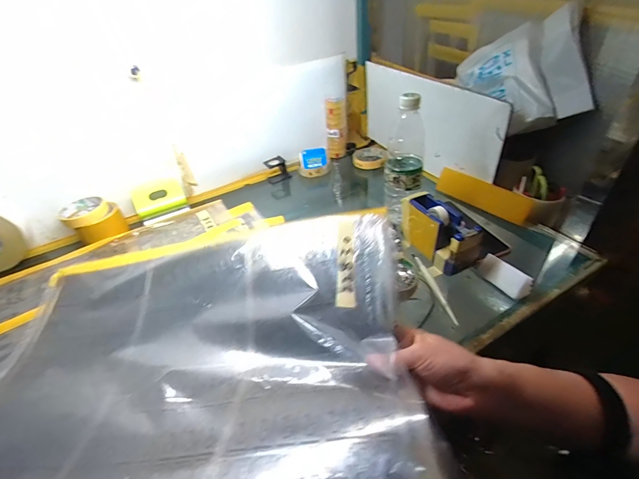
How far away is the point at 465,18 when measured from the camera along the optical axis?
2.380ft

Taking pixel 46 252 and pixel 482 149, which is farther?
pixel 46 252

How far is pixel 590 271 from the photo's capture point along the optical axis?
0.502 metres

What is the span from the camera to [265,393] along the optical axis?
33.4 centimetres

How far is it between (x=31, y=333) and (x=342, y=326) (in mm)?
481

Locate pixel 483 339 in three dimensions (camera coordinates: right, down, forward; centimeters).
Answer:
(21.3, 13.0, 42.4)

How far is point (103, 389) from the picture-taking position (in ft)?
1.238

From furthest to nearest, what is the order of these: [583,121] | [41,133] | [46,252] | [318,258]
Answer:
[41,133]
[46,252]
[583,121]
[318,258]

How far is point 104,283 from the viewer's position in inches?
20.04

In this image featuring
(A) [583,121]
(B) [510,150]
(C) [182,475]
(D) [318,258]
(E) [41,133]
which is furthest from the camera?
(E) [41,133]

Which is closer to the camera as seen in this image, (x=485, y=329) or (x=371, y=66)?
(x=485, y=329)

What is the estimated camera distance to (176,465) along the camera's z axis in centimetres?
29.3

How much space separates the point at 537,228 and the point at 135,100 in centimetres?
99.5

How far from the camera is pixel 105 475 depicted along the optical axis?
0.300 m

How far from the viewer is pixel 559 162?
576 mm

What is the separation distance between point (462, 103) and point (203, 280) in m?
0.557

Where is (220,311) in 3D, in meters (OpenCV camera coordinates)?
(-0.124, 0.090, 0.407)

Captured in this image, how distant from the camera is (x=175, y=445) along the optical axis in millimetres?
311

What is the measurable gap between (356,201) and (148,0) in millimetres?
802

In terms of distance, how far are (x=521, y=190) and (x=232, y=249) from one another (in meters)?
0.549

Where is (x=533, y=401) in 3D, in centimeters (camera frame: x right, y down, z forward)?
(19.8, 14.9, 30.0)

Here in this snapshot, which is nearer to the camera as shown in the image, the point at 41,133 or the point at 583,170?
the point at 583,170

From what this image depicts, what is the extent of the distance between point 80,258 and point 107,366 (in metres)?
0.329
